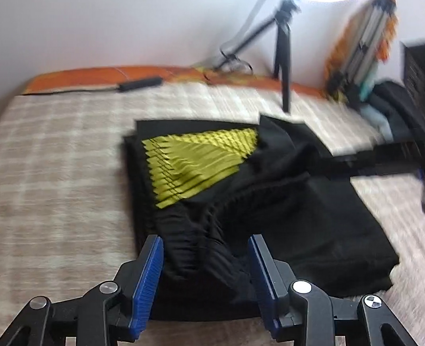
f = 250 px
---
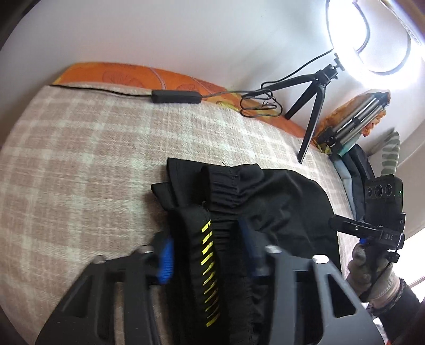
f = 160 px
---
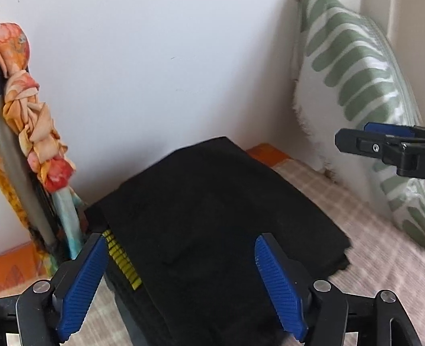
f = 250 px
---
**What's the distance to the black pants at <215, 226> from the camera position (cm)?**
Its depth is about 26.6 centimetres.

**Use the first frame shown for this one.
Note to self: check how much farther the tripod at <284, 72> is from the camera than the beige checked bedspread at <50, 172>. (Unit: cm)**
The tripod at <284, 72> is farther by 17.4 centimetres.

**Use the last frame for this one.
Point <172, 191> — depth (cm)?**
Its depth is about 30.1 centimetres.

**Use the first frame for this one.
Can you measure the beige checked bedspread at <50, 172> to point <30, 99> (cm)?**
Estimated: 18.5 centimetres.

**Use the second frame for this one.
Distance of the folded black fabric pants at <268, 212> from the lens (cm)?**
I'd say 15.3 centimetres.

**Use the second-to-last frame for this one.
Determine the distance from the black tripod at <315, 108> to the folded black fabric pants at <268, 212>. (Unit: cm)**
Best guess: 23.5 centimetres.

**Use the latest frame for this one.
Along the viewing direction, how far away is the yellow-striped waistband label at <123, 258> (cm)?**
I'd estimate 22.8 centimetres.

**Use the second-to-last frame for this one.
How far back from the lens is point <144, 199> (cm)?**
The depth is 12.4 centimetres.

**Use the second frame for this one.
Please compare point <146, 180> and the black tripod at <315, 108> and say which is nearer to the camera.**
Closer: point <146, 180>

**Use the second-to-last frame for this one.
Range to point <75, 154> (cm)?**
The depth is 11.0 centimetres.

